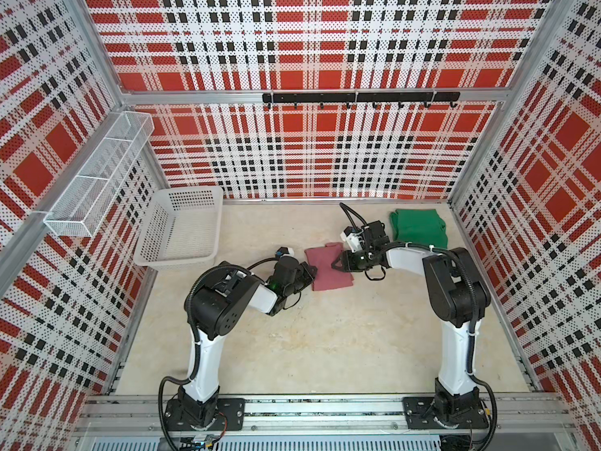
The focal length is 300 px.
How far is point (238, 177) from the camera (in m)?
1.21
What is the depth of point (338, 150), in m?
1.11
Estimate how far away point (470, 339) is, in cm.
59.1
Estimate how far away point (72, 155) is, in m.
0.74
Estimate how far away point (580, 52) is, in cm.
70.5
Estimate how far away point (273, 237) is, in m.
1.12
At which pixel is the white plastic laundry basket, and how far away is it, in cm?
(180, 227), 115.0 cm
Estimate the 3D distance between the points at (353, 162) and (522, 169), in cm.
54.0
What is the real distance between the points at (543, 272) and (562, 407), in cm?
34.4
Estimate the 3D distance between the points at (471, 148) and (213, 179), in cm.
99.0
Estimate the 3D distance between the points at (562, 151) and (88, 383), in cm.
137.0
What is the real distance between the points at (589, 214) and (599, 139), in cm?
16.7
